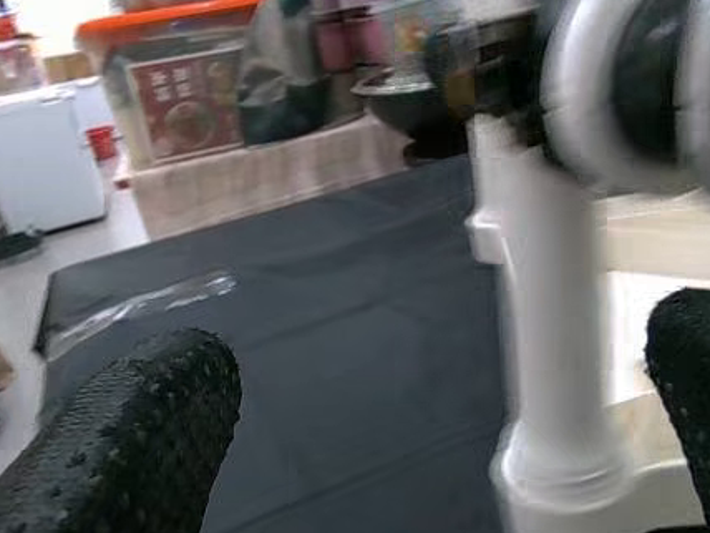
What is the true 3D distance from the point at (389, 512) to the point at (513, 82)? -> Just about 21.6 centimeters.
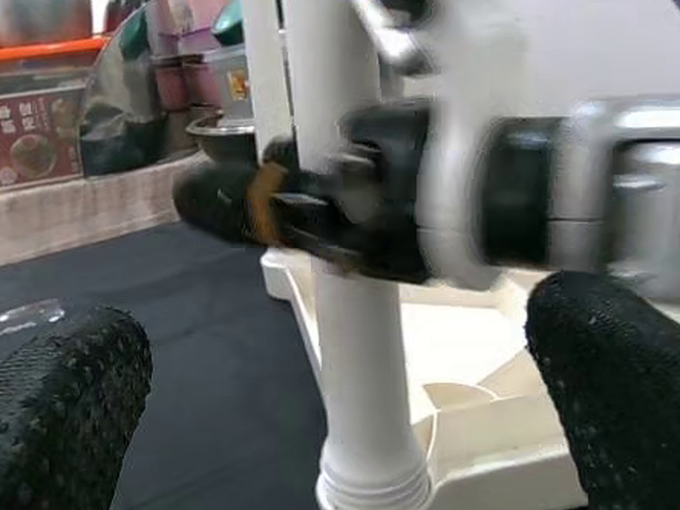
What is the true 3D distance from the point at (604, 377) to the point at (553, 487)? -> Just about 24.6 centimeters.
